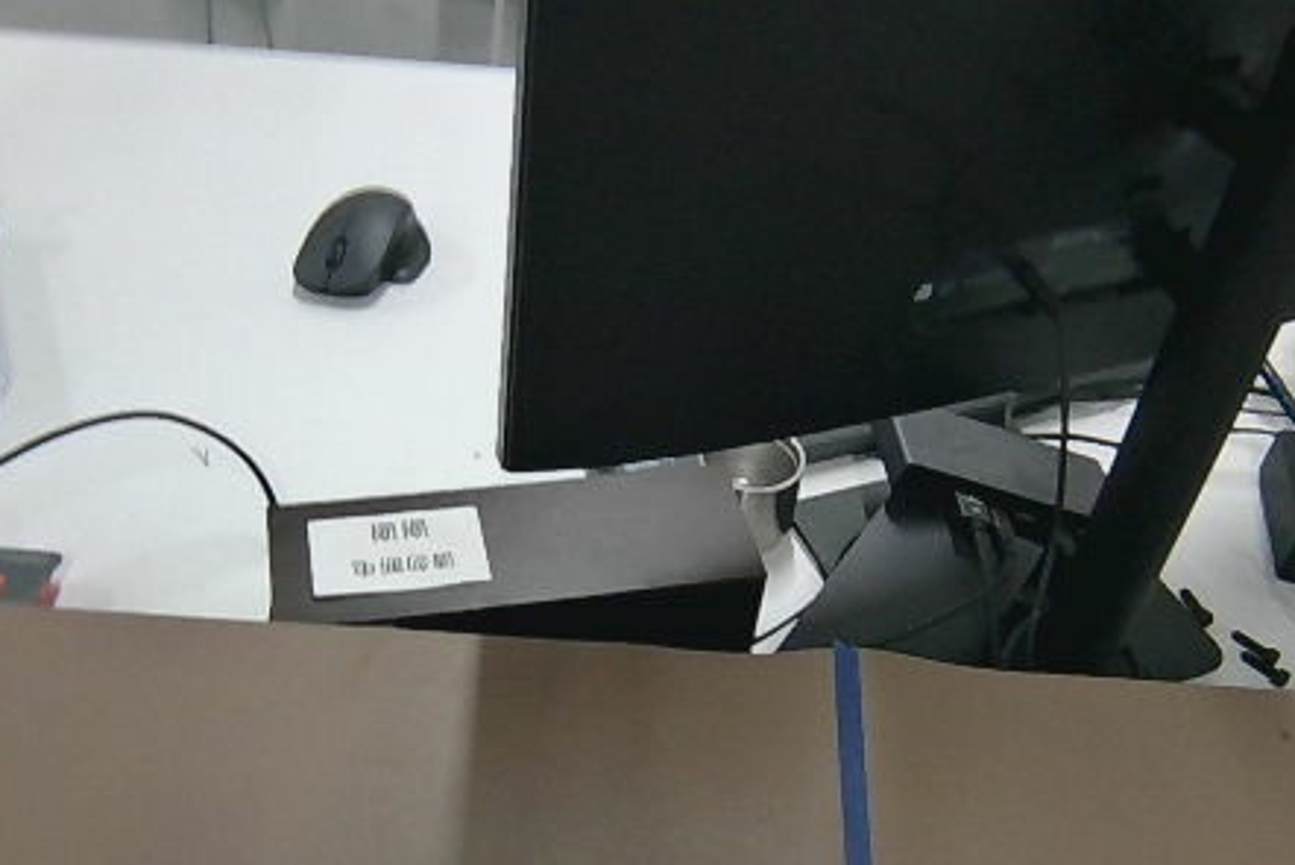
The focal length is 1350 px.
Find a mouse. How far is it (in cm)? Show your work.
Location: (370, 241)
Edge pixels: (294, 268), (418, 223)
Span in pixels = √((418 - 294)² + (268 - 223)²) = 132 px
Real span ≈ 8.6 cm
Depth = focal length × real span / span in pixels = 1350 × 8.6 / 132 = 88.0 cm
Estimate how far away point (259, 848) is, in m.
0.475
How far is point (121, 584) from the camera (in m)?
0.690
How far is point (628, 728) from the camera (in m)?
0.522
